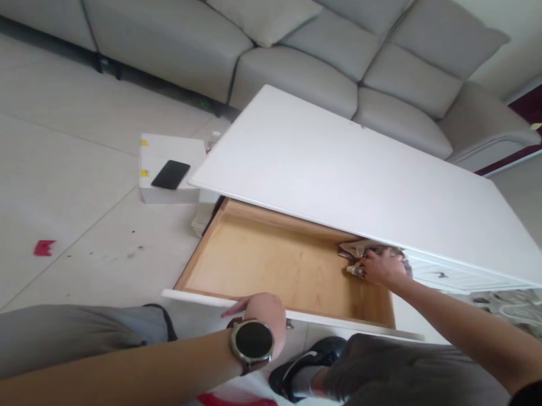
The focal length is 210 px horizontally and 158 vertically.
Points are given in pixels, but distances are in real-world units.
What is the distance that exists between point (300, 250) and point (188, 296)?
349 mm

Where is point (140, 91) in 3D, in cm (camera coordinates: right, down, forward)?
(-63.7, -70.9, 115.5)

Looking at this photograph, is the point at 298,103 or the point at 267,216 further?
the point at 298,103

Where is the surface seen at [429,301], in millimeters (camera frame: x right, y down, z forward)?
(264, 217, 318)

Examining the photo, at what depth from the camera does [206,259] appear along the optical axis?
50.6 cm

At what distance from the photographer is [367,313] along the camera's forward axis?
53.4 centimetres

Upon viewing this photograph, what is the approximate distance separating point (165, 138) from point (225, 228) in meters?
0.588

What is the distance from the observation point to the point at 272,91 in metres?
0.785

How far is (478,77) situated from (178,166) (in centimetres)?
176.5

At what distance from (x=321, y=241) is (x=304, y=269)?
0.118 m

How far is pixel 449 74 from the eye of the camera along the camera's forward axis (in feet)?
4.288

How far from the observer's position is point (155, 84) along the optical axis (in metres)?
1.206

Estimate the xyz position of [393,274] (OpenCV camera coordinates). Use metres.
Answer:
(0.269, 0.209, 0.434)

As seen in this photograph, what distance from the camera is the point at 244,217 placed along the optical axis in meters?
0.581

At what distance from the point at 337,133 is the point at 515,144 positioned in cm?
95.5

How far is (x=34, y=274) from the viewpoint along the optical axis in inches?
22.71

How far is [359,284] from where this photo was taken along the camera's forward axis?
1.918 feet

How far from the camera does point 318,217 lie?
0.583m

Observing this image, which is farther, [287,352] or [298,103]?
[298,103]

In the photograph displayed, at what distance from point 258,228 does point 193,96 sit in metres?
1.143

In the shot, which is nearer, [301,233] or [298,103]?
[301,233]
